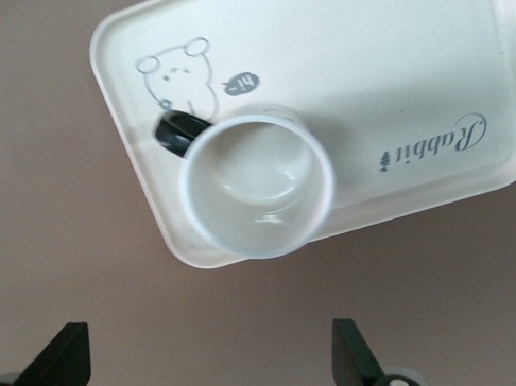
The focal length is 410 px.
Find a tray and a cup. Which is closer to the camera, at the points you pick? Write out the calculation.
Tray: at (376, 27), depth ≈ 30.3 cm
Cup: at (255, 174), depth ≈ 34.1 cm
Depths: 30.3 < 34.1
Closer: tray
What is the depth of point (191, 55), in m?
0.317
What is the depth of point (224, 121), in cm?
24.5
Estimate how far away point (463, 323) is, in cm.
37.1
